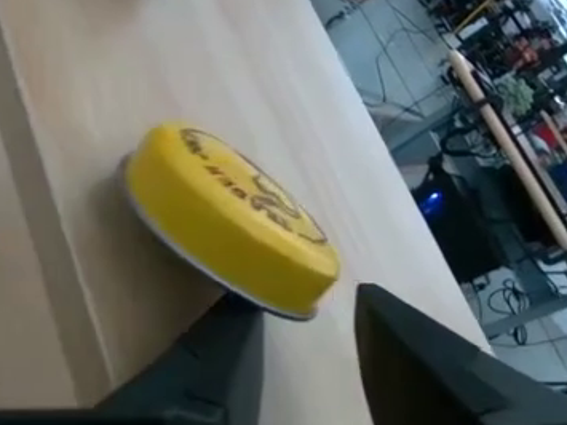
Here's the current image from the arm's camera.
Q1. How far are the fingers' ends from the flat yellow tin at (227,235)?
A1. The flat yellow tin at (227,235) is 2.8cm away.

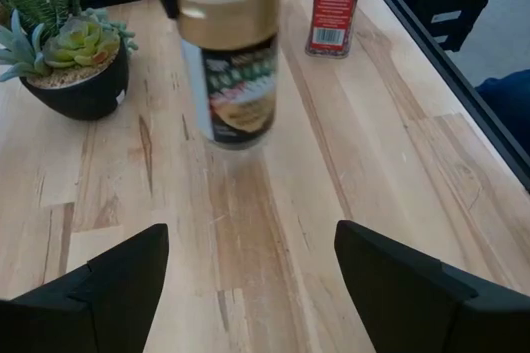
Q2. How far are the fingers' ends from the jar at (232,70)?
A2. The jar at (232,70) is 10.8cm away.

